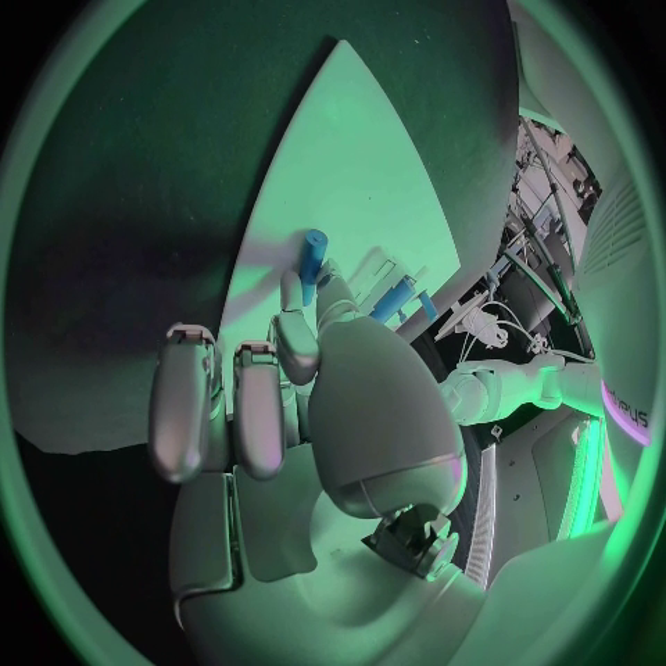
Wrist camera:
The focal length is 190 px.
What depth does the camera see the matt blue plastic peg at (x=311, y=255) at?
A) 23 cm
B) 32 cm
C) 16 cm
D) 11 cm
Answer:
D
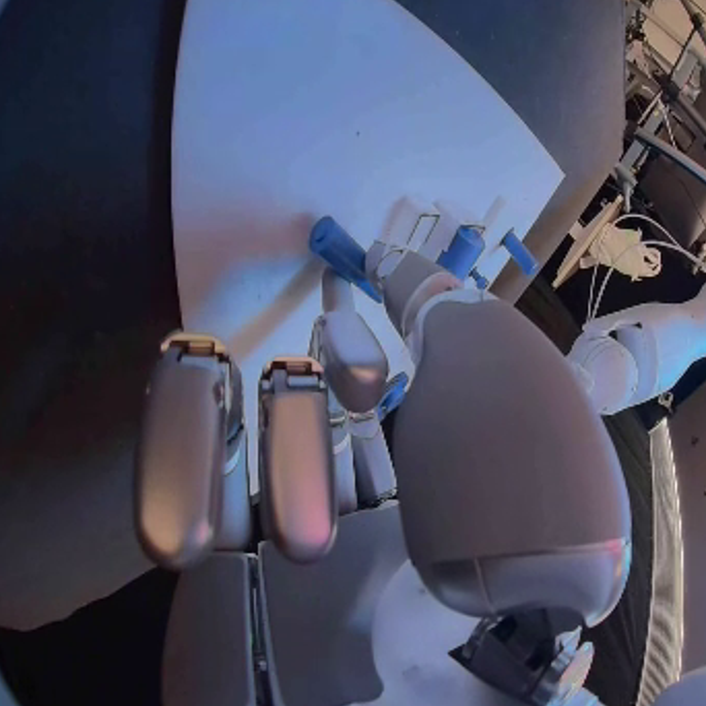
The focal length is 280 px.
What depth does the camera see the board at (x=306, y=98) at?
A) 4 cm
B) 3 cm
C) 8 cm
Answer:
C
